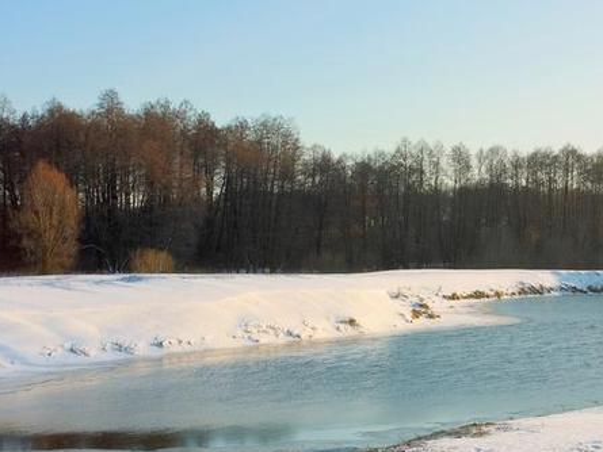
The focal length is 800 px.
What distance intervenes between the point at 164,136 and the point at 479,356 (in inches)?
2109

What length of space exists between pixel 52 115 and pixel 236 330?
49426 mm

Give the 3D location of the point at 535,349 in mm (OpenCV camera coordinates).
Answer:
(7210, 3815, 24370)

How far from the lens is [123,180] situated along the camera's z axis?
228 ft

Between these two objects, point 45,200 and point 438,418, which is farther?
point 45,200

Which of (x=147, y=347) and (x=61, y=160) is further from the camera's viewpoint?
(x=61, y=160)

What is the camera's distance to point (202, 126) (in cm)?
7937

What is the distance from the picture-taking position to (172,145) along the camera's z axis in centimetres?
7361

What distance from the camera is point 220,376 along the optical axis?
65.9ft

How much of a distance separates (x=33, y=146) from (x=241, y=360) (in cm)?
5136

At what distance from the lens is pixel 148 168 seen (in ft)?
224

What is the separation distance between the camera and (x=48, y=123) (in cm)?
7027

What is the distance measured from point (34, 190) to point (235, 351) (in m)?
29.4

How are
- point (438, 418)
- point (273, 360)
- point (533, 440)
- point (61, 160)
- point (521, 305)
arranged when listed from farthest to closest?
point (61, 160), point (521, 305), point (273, 360), point (438, 418), point (533, 440)

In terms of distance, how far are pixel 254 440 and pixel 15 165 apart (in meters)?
62.8

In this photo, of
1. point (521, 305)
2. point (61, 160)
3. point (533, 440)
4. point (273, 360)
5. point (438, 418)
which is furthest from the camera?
point (61, 160)

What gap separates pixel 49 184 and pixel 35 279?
17614 mm

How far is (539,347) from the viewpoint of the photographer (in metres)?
25.0

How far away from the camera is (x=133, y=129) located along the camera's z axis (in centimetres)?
6937

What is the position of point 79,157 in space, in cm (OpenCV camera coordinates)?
(-1869, -576, 6774)

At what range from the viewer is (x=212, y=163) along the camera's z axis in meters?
79.8

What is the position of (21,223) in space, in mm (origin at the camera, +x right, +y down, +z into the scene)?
(-17676, -128, 50860)

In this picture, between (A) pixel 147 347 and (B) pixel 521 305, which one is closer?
(A) pixel 147 347
